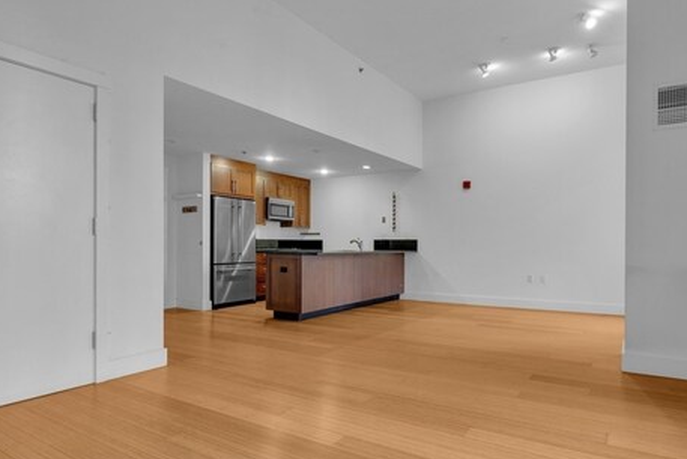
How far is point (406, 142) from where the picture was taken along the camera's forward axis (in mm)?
7030

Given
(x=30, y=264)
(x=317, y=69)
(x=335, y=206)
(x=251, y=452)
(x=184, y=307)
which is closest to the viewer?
(x=251, y=452)

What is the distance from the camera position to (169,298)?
654 cm

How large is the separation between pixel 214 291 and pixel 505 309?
431 cm

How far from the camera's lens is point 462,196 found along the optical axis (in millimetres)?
7105

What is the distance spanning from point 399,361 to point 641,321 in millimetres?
1760

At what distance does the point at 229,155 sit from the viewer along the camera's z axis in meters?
6.51

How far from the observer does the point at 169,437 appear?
77.4 inches

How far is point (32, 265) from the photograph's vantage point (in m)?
2.56

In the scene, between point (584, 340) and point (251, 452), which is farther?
point (584, 340)

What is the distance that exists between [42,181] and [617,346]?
4648mm

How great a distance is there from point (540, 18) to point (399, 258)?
404 centimetres

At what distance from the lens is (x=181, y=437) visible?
1.96 metres

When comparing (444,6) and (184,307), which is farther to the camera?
(184,307)

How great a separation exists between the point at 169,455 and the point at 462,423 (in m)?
1.36

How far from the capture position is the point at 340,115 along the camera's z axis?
214 inches

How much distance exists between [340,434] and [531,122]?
591 cm

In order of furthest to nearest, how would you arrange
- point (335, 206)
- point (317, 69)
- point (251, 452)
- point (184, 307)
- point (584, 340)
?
point (335, 206) → point (184, 307) → point (317, 69) → point (584, 340) → point (251, 452)

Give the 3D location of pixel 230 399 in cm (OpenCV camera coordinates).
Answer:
(-65, 98, 248)

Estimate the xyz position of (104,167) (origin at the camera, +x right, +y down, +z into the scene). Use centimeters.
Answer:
(-155, -39, 292)

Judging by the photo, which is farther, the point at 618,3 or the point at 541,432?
the point at 618,3

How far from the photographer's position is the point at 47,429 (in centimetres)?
207

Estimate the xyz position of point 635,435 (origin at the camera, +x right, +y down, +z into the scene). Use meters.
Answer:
(1.37, 0.97, 1.98)
